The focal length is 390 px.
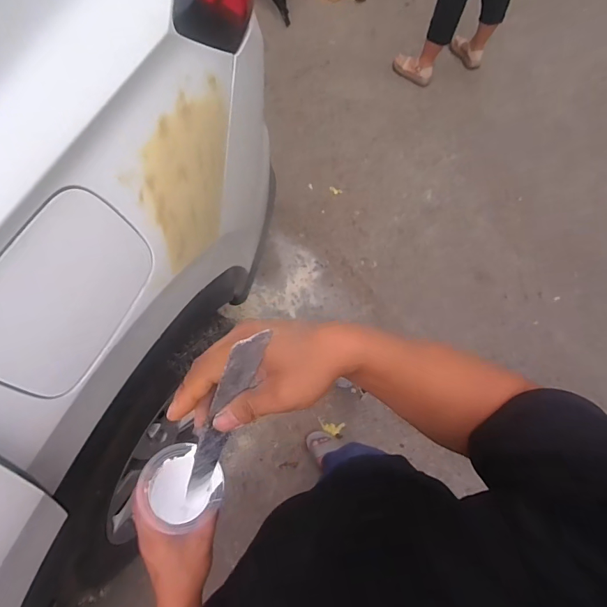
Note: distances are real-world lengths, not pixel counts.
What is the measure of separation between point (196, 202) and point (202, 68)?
0.639 ft

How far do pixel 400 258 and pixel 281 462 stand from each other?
940mm

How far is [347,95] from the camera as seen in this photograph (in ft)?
6.964

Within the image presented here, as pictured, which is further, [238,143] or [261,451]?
[261,451]

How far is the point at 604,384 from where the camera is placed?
1.594 metres

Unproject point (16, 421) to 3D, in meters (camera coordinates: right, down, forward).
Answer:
(-0.314, 0.129, 0.426)

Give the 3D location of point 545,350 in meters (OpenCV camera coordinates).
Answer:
(0.965, 0.187, 1.567)

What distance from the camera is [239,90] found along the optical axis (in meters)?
0.807

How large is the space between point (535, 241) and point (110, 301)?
1883 mm

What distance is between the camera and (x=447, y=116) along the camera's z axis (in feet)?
6.624

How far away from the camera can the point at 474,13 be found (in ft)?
6.768

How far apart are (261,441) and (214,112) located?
1.053m

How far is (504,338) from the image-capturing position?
5.075 ft

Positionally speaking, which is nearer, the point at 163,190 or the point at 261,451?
the point at 163,190

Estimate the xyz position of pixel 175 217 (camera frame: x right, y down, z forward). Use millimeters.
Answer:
(-188, -126, 571)

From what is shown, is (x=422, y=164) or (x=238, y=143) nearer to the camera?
(x=238, y=143)

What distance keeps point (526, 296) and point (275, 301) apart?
1.030 m

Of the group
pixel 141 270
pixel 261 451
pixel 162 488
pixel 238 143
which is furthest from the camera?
pixel 261 451

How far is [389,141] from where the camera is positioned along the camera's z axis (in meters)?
1.959

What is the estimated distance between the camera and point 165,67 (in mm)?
514

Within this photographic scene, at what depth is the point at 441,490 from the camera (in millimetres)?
502

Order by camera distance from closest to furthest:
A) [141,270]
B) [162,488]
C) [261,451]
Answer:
[162,488] → [141,270] → [261,451]

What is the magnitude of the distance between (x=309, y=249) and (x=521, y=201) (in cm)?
104.2
